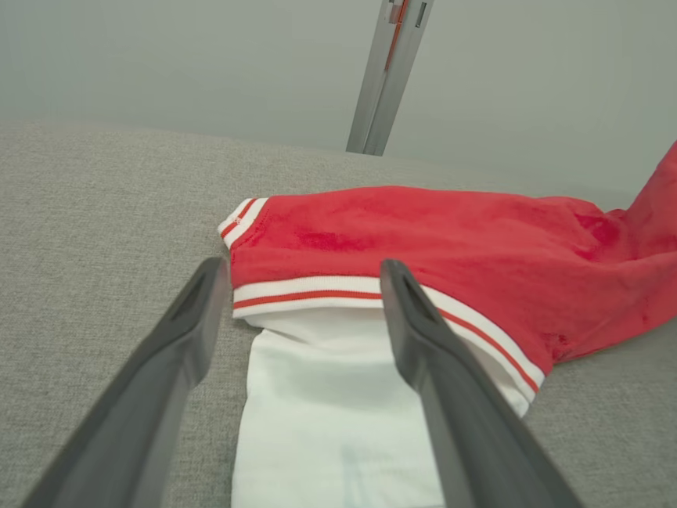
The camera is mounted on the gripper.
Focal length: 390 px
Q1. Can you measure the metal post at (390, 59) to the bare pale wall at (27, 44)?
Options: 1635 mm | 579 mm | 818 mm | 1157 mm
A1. 579 mm

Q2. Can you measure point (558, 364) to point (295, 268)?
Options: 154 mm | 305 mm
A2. 154 mm

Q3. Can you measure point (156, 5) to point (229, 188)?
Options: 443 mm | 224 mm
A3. 443 mm

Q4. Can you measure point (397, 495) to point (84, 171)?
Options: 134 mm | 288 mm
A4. 288 mm

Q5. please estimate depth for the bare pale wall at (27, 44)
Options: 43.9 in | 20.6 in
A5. 20.6 in

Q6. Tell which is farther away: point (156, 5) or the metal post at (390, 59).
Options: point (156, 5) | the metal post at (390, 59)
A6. the metal post at (390, 59)

